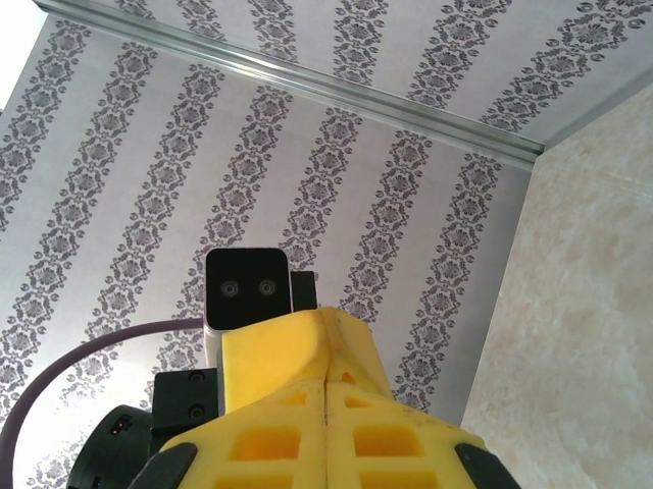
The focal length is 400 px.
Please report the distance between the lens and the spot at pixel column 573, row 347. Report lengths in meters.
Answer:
Its depth is about 0.415 m.
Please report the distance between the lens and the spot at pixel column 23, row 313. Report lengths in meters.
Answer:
Its depth is about 0.700 m.
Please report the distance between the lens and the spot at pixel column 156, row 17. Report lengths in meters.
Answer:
Its depth is about 0.719 m.
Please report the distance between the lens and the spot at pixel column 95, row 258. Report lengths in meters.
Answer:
Its depth is about 0.711 m.
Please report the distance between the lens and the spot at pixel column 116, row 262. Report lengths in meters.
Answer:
Its depth is about 0.710 m.
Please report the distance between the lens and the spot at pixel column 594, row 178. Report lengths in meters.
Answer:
Its depth is about 0.479 m.
